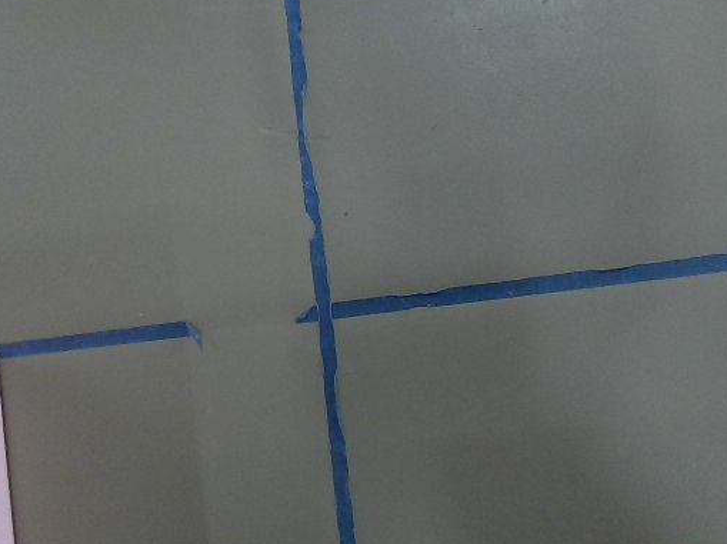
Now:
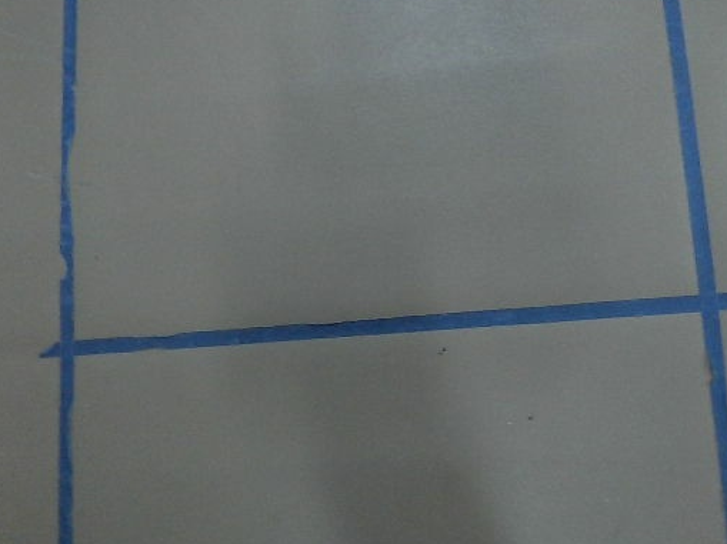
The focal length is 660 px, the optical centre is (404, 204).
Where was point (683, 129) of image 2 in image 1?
out of view
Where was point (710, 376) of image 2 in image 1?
out of view
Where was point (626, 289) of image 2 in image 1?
out of view
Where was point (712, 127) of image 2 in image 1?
out of view
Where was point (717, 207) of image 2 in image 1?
out of view
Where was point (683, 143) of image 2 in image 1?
out of view
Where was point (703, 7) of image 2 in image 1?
out of view
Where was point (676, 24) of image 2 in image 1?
out of view
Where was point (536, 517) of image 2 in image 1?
out of view
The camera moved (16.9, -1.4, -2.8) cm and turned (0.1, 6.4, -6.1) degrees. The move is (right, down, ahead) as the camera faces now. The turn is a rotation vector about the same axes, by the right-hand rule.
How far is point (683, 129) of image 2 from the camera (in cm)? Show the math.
Match in image 1: out of view, so can't triangulate
Depth ~ 40.3 cm
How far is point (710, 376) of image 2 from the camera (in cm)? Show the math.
Match in image 1: out of view, so can't triangulate
Depth ~ 38.7 cm
